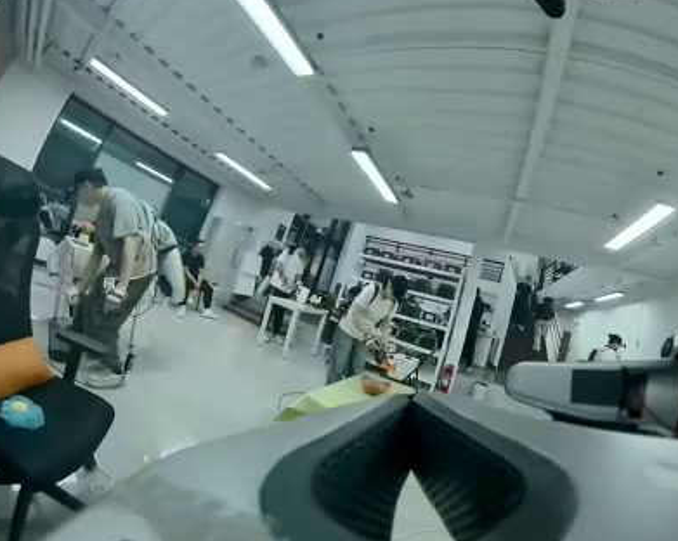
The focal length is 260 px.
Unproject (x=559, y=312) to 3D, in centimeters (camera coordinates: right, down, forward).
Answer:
(402.5, 84.3, 374.5)

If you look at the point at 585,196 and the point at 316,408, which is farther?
the point at 585,196

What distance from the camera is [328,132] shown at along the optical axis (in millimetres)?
2921

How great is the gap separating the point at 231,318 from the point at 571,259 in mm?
5869

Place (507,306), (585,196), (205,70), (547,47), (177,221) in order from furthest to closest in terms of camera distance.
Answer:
1. (177,221)
2. (507,306)
3. (205,70)
4. (585,196)
5. (547,47)

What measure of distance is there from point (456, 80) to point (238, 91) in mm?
2394

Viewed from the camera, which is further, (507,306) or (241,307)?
(241,307)

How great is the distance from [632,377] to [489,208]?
3.669 meters

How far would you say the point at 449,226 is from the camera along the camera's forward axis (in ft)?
13.060

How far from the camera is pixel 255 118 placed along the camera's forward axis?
3.137 metres

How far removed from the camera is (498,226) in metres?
3.440

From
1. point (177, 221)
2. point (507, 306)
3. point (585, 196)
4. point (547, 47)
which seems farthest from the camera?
point (177, 221)

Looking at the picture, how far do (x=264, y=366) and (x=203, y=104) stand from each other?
133.58 inches

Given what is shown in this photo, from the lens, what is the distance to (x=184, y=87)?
2797mm

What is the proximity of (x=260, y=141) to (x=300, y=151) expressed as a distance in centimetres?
65.4

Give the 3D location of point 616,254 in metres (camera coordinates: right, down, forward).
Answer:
(3.872, -0.219, 2.411)

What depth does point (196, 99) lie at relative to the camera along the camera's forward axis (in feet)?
9.797

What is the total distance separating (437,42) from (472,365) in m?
4.446

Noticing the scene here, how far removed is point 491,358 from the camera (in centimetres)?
384.7

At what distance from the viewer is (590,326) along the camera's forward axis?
11.600ft

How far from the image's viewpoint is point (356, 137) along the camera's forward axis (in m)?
2.737

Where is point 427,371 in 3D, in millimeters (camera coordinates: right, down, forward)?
(1237, 1500, 3520)

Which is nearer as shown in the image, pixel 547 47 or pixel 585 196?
pixel 547 47
